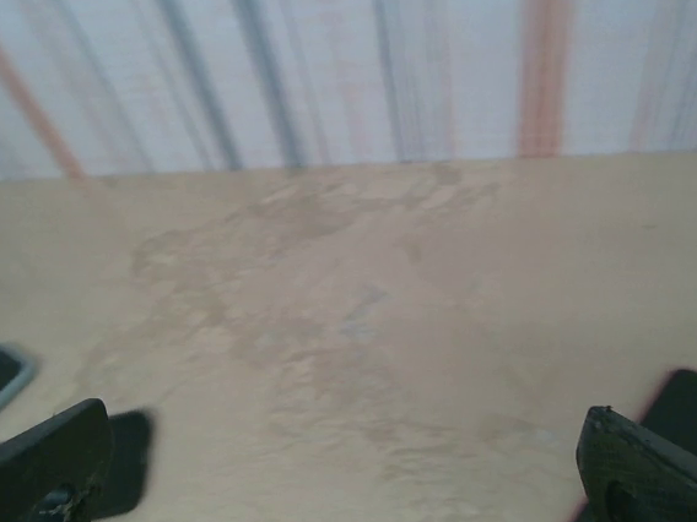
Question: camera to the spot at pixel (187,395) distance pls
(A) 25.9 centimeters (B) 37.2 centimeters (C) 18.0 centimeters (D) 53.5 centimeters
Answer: B

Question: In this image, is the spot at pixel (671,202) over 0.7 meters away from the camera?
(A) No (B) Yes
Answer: A

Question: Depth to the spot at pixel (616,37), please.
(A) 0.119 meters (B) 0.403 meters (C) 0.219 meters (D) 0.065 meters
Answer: B

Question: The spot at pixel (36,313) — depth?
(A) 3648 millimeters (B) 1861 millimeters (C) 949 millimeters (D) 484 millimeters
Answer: D

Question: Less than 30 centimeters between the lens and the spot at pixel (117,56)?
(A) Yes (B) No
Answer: B

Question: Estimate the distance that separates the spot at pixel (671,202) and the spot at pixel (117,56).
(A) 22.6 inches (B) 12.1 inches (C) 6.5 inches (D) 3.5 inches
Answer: A

